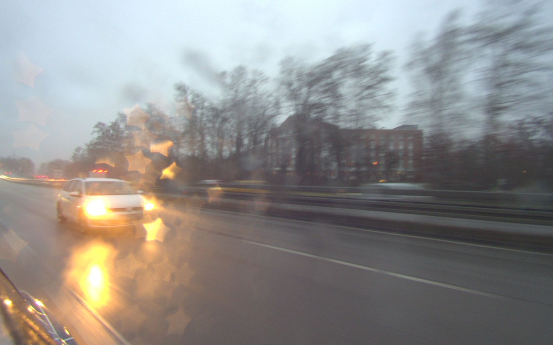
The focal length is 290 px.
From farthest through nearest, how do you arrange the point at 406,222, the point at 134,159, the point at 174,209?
the point at 134,159
the point at 174,209
the point at 406,222

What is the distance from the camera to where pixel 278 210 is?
12.1m

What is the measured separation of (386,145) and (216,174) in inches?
1293

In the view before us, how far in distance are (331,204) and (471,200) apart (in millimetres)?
4196

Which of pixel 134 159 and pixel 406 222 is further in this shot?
pixel 134 159

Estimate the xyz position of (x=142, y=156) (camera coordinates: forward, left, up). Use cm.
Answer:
(6819, 3071, 349)

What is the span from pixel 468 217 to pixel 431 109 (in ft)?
87.2

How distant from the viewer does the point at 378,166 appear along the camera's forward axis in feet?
92.1

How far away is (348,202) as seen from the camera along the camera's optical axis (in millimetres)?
10081

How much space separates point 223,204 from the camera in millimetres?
15505

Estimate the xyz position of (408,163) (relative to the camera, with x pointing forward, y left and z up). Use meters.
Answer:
(26.12, -12.39, 0.71)

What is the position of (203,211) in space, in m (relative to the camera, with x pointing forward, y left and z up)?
(12.58, 3.02, -1.71)

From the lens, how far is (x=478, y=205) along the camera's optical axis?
8.13 m

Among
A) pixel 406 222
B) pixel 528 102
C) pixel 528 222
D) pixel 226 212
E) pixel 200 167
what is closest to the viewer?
pixel 528 222

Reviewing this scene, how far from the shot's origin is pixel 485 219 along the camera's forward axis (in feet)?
24.6

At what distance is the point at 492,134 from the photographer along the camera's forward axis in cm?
2660

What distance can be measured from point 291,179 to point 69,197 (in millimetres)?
27720

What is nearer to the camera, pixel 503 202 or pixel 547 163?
pixel 503 202

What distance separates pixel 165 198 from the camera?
18.3m

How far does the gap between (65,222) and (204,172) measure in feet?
168

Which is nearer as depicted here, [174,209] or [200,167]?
[174,209]

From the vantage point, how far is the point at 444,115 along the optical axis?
28957mm

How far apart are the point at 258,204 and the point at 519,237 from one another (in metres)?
10.3
